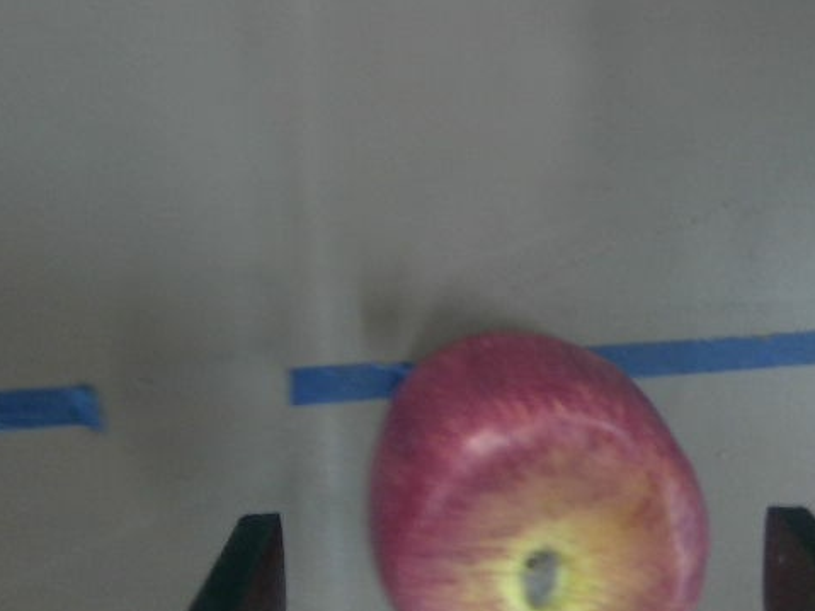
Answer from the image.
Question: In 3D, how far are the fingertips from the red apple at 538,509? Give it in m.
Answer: 0.006 m.

